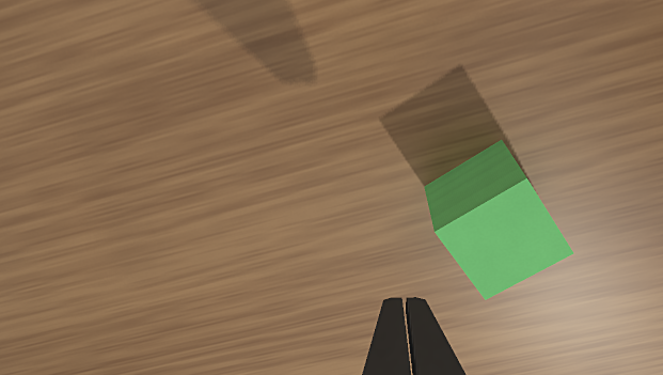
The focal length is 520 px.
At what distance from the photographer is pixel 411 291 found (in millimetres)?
185

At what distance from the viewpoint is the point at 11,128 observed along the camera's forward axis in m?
0.167

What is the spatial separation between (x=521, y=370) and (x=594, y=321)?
0.034 m

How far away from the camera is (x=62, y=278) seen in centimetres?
19.1

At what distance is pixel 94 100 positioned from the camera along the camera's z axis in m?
0.161

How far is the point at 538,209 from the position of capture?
0.449ft

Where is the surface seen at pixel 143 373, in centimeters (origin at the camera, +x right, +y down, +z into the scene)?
(-7.3, 7.2, 21.0)

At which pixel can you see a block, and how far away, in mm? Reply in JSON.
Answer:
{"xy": [494, 221], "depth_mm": 139}

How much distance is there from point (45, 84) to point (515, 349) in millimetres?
182

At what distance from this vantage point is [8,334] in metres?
0.204

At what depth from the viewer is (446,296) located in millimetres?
185

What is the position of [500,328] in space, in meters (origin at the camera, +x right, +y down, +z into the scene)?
(0.063, 0.052, 0.190)

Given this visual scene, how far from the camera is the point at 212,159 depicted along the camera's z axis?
16.7cm
